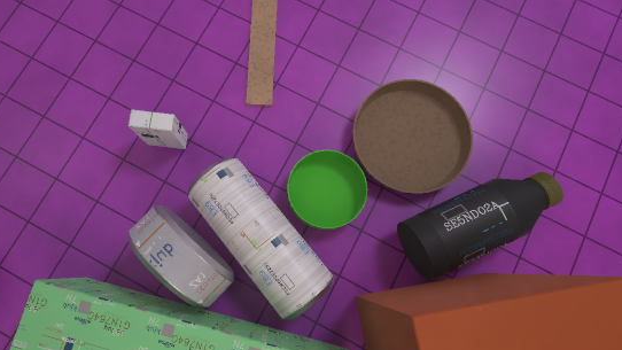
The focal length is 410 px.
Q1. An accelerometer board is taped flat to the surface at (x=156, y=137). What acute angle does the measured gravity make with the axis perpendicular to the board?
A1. 90°

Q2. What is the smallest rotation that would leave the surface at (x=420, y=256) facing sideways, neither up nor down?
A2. 0°

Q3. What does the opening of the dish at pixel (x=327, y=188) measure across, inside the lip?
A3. 0.067 m

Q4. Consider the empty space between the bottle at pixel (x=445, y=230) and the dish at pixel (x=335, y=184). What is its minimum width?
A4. 0.032 m

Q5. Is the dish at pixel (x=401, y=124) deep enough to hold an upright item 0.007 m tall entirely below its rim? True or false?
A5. true

